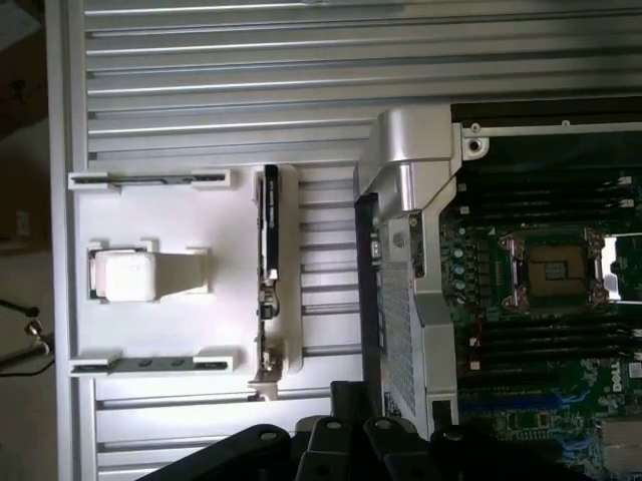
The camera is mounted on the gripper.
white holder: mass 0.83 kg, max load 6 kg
**Question:** Which is the more faraway one, the ridged aluminium counter near (221, 81) or the narrow dark strip near (268, 222)?
**Answer:** ridged aluminium counter

**Question:** What's the 3D distance the narrow dark strip near (268, 222) to the ridged aluminium counter near (221, 81) in mm? Leave out the unit.
**Answer:** 178

**Question:** Roughly how far is pixel (575, 218) from pixel (77, 228) in the actual scene in mm? Leave out the unit.
**Answer:** 472

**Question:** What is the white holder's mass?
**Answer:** 0.83 kg.

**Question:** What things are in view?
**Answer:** An open computer chassis with a motherboard, a white holder with parts in it, a ridged metal surface and black gripper fingers.

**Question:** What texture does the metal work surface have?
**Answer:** It has long parallel ridges and grooves.

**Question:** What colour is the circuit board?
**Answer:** The circuit board is green.

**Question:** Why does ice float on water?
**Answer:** Ice floats because it is less dense than liquid water.

